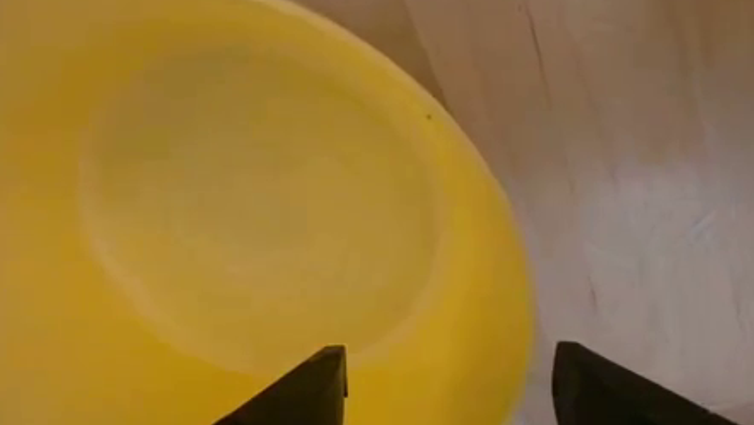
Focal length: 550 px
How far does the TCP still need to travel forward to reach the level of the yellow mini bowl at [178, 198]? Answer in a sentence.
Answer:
The approach depth from the fingertips to the yellow mini bowl at [178, 198] is about 3.2 centimetres.
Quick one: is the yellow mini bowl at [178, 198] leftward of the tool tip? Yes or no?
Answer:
yes
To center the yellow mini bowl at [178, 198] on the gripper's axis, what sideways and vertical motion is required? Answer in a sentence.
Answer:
The in-plane displacement from the gripper axis to the yellow mini bowl at [178, 198] amounts to 6.2 centimetres left and 2.6 centimetres up.
